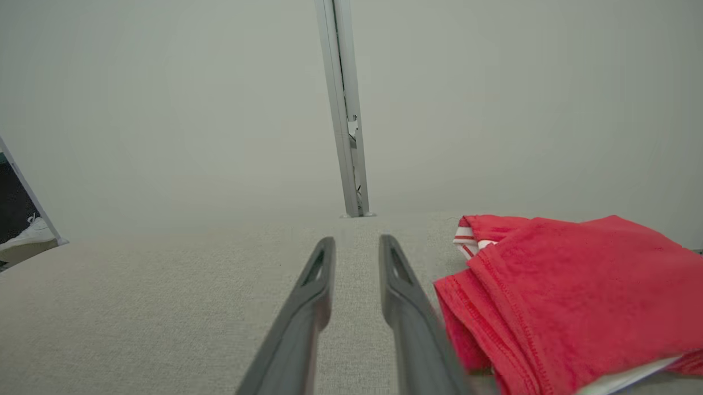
The depth at the surface at 135,260 is 42.5cm.
The depth at the surface at 107,108 is 74.0cm.
The depth at the surface at 232,65 is 68.8cm.
The depth at the surface at 186,300 is 31.0cm.
The depth at the surface at 619,65 is 60.4cm.
